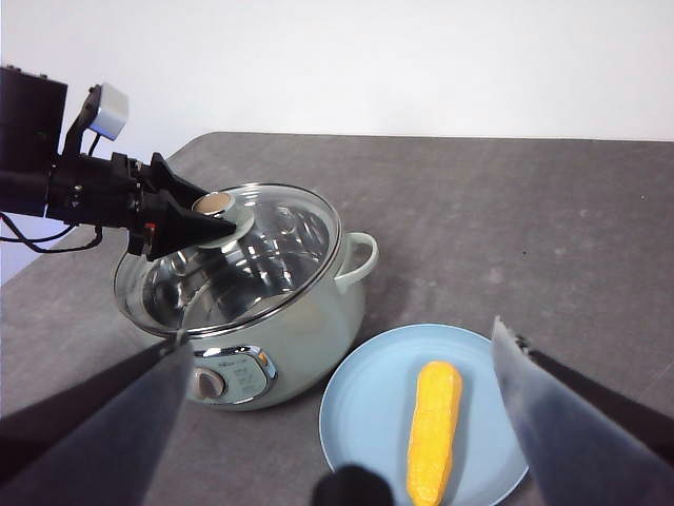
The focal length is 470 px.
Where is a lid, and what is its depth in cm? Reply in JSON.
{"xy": [218, 285], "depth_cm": 57.0}
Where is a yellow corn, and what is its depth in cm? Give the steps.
Location: (438, 382)
Edges: (411, 431), (453, 436)
Size in the image = √((453 - 411)² + (436 - 431)²) = 42 px
True size ≈ 3.5 cm
Depth = focal length · true size / size in the image = 470 · 3.5 / 42 = 39.2 cm
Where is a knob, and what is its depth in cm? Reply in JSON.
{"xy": [209, 385], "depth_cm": 42.3}
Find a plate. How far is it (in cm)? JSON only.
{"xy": [371, 392], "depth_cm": 48.1}
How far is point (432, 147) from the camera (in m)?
0.829
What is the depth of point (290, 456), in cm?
45.3
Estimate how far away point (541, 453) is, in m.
0.102
